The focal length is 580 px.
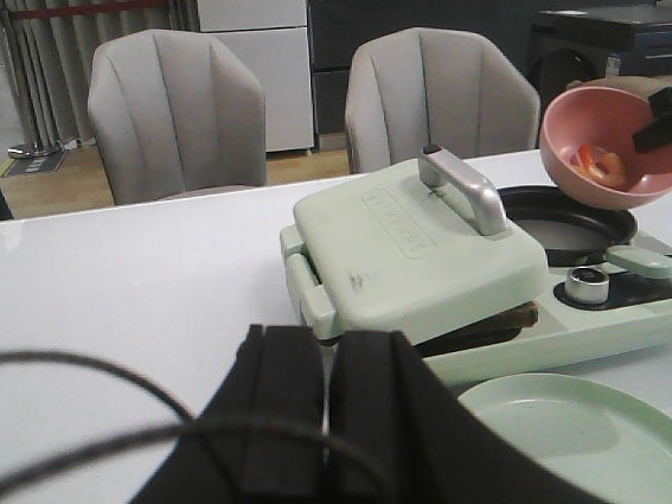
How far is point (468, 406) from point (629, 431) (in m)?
0.117

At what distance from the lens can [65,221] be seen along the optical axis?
2.794 feet

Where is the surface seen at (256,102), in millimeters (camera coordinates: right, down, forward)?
(-228, -429, 1655)

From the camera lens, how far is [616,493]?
15.41 inches

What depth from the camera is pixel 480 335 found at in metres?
0.458

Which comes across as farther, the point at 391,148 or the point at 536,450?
the point at 391,148

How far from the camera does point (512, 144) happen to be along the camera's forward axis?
4.616 ft

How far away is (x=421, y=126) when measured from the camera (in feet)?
4.787

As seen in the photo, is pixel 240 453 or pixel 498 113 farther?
pixel 498 113

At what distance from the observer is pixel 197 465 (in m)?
0.071

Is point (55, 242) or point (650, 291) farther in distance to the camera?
point (55, 242)

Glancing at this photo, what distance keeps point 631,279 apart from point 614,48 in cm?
172.8

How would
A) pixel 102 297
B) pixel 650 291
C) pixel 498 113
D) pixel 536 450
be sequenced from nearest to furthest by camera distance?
pixel 536 450
pixel 650 291
pixel 102 297
pixel 498 113

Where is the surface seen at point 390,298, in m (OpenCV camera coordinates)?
(0.040, 0.034, 0.433)

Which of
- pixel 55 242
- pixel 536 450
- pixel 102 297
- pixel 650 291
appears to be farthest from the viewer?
pixel 55 242

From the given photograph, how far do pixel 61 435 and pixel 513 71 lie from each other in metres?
1.250

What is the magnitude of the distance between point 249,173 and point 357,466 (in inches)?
68.03

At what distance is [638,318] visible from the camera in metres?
0.474

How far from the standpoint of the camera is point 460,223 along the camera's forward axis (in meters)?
0.490

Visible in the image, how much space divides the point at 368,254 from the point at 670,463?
0.853 ft

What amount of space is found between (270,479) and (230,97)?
5.562 ft

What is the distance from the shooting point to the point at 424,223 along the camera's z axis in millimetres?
505

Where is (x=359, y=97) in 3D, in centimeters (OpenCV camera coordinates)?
(5.5, -35.9, 134.2)
